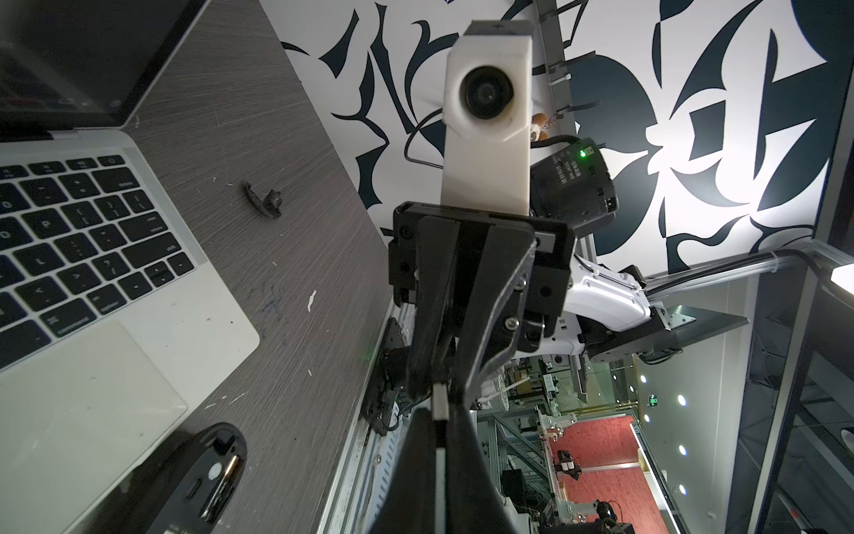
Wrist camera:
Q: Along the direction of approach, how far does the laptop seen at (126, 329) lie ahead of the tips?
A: I'd say 11.5 centimetres.
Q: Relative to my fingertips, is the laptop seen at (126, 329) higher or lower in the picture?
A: In the picture, the laptop seen at (126, 329) appears higher than the fingertips.
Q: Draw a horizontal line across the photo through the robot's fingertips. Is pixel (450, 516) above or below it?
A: In the photo, pixel (450, 516) is below the robot's fingertips.
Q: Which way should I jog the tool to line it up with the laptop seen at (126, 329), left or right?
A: Looks like left.
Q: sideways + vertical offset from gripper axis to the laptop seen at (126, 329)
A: It's 23.2 centimetres left and 5.8 centimetres down.
